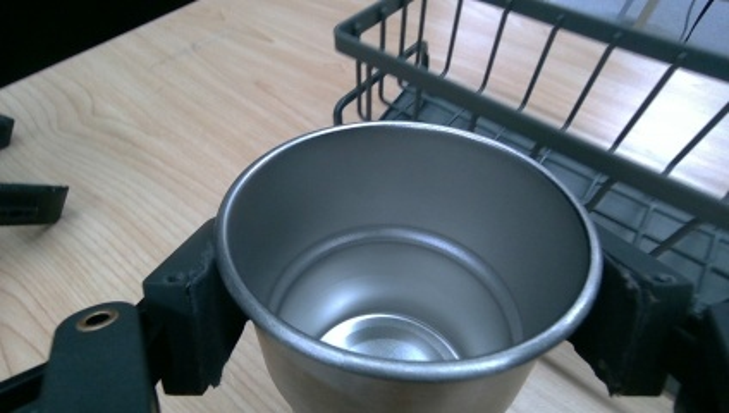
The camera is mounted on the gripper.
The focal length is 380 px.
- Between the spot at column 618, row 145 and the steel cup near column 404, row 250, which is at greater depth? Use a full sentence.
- Between the spot at column 618, row 145 and the steel cup near column 404, row 250, the object deeper in the scene is the spot at column 618, row 145.
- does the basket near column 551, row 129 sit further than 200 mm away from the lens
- no
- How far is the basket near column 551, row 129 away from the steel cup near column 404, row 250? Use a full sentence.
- Measured point to point, the basket near column 551, row 129 and the steel cup near column 404, row 250 are 68 mm apart.
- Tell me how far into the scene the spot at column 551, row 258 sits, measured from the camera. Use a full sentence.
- The distance from the camera to the spot at column 551, row 258 comes out to 81 mm.
